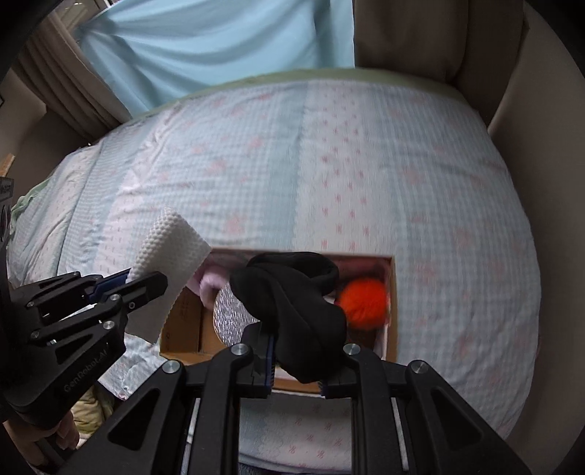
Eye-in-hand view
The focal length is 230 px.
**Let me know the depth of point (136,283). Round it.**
0.13 m

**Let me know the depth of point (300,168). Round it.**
0.44 m

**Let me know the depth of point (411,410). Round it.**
0.05 m

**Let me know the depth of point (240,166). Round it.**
0.47 m

